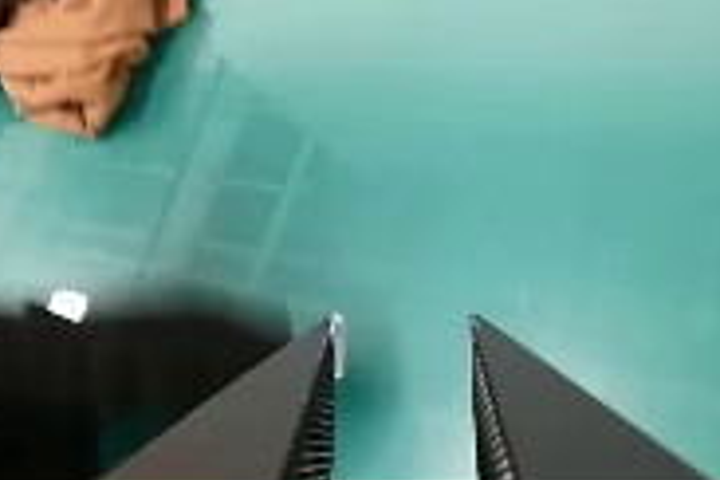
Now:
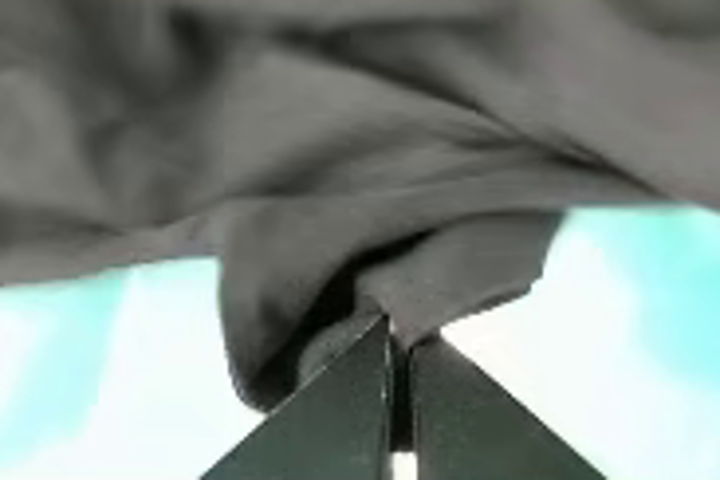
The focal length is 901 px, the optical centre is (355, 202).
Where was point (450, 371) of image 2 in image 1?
on the gripper
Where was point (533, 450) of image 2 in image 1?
on the gripper
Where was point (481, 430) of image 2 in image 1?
on the gripper
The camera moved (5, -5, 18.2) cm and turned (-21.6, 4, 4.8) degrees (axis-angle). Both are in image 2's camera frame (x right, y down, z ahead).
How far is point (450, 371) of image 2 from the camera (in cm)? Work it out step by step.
Match in image 1: it moves with the camera, so can't triangulate
Depth ≈ 13.9 cm
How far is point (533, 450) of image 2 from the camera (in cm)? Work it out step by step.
Match in image 1: it moves with the camera, so can't triangulate
Depth ≈ 11.3 cm
